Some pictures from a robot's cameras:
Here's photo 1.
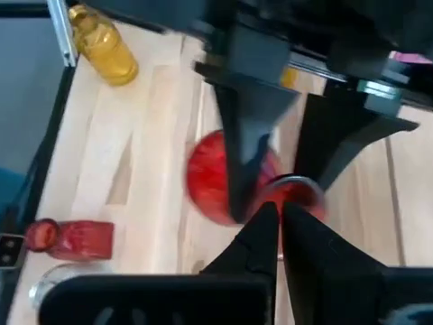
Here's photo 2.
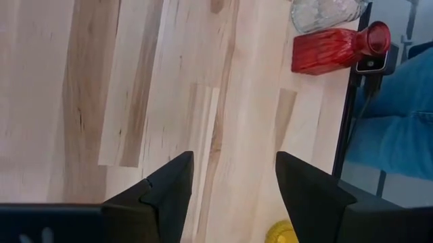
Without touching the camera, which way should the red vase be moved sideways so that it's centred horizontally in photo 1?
Right
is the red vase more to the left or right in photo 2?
Right
